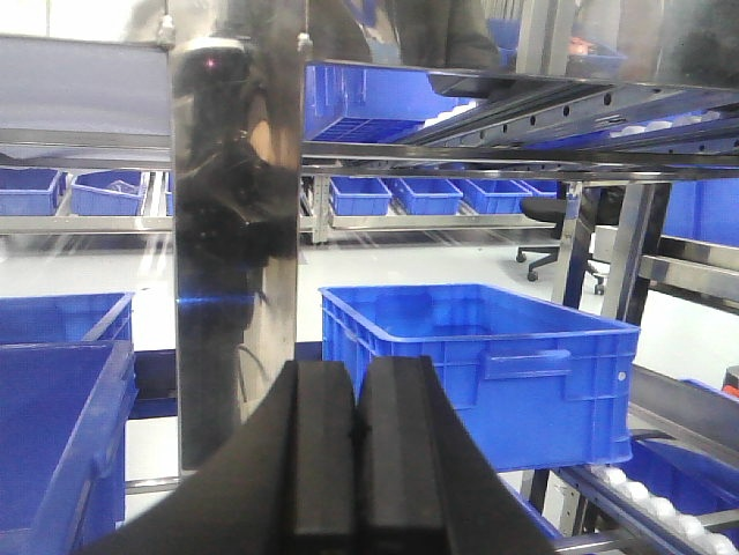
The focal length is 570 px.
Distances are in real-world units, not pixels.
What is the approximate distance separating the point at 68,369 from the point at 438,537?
1.735 feet

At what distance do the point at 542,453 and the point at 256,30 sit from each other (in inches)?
24.37

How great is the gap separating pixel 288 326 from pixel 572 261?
94.6cm

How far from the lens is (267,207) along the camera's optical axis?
0.217m

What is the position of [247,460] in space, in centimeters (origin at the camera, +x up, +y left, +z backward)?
(-3.1, 1.7, -8.4)

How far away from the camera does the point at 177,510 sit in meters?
0.072

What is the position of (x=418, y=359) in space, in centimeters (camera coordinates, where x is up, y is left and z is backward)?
(-2.2, -1.1, -11.4)

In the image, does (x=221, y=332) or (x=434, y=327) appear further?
(x=434, y=327)

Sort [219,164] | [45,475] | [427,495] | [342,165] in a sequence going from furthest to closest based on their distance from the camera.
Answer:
[342,165] > [45,475] > [219,164] > [427,495]

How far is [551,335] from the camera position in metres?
0.647

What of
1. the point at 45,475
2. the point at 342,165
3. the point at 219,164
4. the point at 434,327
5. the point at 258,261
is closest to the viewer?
the point at 219,164

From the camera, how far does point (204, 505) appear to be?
72mm

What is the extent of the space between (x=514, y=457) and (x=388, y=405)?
0.617m

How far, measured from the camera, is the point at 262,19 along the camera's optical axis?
0.178m

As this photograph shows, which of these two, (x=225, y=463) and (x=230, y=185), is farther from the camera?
(x=230, y=185)

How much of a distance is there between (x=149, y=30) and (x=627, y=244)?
100.1 centimetres

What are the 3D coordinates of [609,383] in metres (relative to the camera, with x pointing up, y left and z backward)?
(-0.157, -0.292, -0.678)

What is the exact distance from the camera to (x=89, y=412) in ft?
1.194

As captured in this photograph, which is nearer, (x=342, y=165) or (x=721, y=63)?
(x=721, y=63)

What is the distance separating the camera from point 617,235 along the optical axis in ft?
3.345

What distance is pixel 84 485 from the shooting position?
0.963 ft

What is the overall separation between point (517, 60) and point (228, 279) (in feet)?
0.467

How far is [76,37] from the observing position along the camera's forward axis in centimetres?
18.7
